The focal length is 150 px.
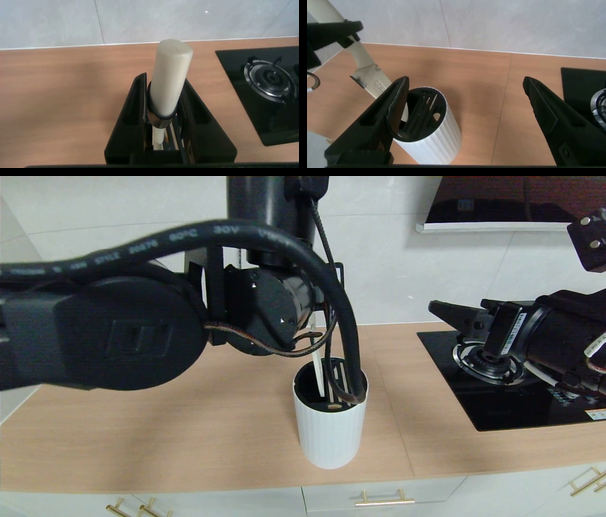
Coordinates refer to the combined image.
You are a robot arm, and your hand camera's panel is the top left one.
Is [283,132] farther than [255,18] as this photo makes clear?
No

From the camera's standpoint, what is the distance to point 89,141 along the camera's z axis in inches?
17.97

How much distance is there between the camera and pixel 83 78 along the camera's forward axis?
1.883 feet

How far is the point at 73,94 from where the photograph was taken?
1.745 feet

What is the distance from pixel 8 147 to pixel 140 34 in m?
0.583

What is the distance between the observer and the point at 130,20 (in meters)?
0.574

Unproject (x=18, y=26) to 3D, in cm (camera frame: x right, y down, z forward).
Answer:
(-48.4, -21.7, 54.0)

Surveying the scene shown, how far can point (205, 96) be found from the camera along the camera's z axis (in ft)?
1.777

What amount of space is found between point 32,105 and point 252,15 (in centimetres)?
88.2

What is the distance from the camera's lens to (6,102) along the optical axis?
0.486 metres

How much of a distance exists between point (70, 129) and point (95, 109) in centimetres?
9.7

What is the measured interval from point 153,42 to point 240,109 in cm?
45.1

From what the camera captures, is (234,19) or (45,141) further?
(234,19)

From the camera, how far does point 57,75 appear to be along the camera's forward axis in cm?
56.6

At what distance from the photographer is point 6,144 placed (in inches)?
16.66

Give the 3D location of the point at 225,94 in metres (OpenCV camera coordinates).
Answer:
(0.262, 0.028, 0.530)
